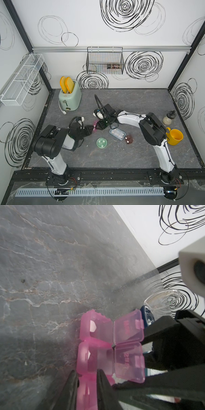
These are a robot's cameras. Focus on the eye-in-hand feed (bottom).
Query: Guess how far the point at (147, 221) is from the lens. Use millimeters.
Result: 504 mm
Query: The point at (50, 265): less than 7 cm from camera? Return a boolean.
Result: false
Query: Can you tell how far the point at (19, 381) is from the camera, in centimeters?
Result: 6.9 cm
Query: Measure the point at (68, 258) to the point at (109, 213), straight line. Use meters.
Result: 0.276 m
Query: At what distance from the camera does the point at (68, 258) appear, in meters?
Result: 0.143 m
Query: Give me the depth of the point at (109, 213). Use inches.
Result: 13.1 in
